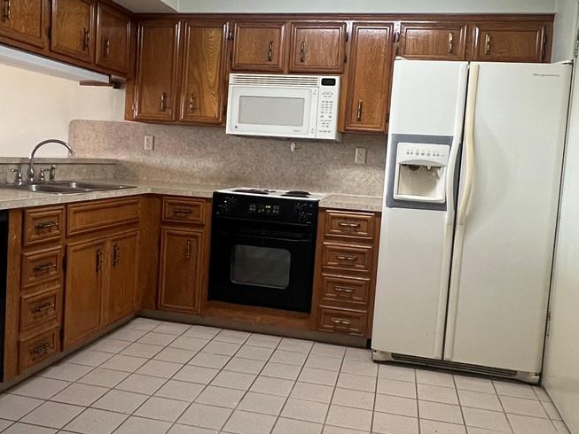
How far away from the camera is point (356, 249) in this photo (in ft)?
10.7

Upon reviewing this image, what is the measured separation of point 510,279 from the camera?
285 cm

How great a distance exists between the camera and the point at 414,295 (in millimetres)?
2984

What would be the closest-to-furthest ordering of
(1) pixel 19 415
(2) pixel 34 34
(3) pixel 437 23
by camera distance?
(1) pixel 19 415, (2) pixel 34 34, (3) pixel 437 23

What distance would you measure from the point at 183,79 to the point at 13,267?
1.89 meters

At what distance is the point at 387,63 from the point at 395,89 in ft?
1.96

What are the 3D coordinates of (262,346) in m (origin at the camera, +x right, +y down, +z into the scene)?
(-0.17, 0.79, 3.23)

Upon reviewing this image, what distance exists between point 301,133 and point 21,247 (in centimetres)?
183

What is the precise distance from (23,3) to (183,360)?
2.08 metres

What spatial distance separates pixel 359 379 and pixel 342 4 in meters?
2.35

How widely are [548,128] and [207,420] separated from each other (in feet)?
7.26

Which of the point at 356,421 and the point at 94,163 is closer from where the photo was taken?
the point at 356,421

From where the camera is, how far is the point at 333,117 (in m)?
3.42

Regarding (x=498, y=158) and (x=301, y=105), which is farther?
(x=301, y=105)

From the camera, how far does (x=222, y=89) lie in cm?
365

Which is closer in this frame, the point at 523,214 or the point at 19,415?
the point at 19,415

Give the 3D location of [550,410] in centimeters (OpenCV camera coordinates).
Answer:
(127, 94, 261)

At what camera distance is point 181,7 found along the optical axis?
365cm

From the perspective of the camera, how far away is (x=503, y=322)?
2880 millimetres

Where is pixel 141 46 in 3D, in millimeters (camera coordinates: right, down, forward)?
(-1085, -1251, 3766)

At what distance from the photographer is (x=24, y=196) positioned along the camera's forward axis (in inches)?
94.2

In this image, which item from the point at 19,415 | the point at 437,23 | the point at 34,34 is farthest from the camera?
the point at 437,23

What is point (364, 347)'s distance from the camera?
11.0ft
